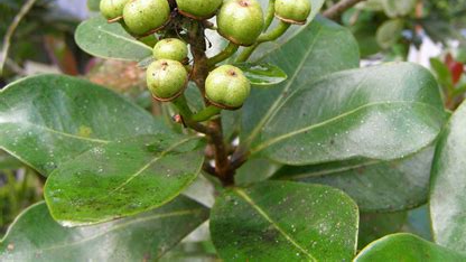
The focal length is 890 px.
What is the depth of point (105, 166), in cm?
30.7
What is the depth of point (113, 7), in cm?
30.9
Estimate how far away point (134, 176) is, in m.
0.305
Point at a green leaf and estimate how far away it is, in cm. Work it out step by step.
Position in the image: (356, 117)
Edges: (251, 150), (439, 99)
Size in pixels = √((439 - 251)² + (150 - 99)²) = 195 px
Real size ≈ 7.8 cm
Depth = focal length · real size / size in pixels = 890 · 7.8 / 195 = 35.6 cm
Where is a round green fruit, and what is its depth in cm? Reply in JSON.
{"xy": [240, 20], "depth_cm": 29.8}
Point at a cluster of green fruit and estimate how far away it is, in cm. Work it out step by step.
Position in the image: (198, 7)
Edges: (109, 20), (308, 11)
Size in pixels = √((308 - 109)² + (20 - 11)²) = 199 px
Real size ≈ 6.7 cm
Depth = focal length · real size / size in pixels = 890 · 6.7 / 199 = 30.0 cm
